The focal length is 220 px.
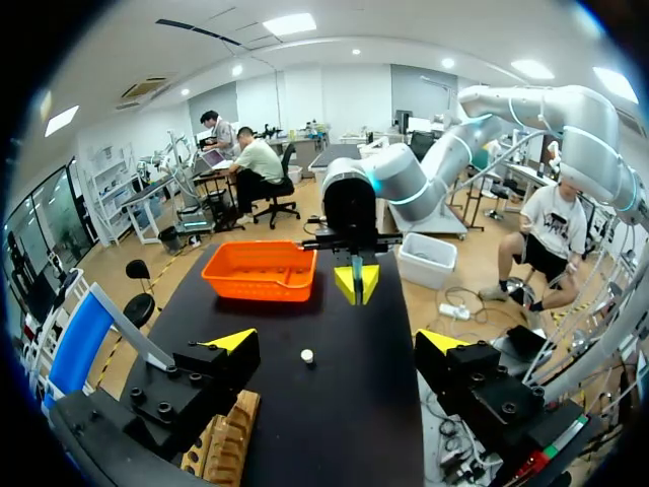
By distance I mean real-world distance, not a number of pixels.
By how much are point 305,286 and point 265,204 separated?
277.0cm

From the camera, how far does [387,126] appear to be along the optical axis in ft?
14.30

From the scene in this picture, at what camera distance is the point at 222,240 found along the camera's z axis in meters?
2.21

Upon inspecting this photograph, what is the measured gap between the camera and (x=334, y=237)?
284 millimetres

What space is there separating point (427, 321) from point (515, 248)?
81.6 centimetres

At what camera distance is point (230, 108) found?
409.2 cm

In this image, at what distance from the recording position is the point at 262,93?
392.6cm

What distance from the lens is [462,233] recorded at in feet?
6.55

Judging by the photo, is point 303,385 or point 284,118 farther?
point 284,118

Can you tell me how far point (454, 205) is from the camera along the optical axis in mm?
2681

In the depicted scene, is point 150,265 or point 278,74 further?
point 278,74

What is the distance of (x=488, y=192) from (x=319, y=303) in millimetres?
4012

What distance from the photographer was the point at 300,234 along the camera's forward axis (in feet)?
7.27

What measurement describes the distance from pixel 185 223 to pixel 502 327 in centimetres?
349.5

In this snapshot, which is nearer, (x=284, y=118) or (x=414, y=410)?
(x=414, y=410)

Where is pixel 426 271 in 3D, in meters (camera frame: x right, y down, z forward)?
(0.649, 0.124, 1.438)

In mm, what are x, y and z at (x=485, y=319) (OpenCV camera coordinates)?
(1089, 473, 1239)
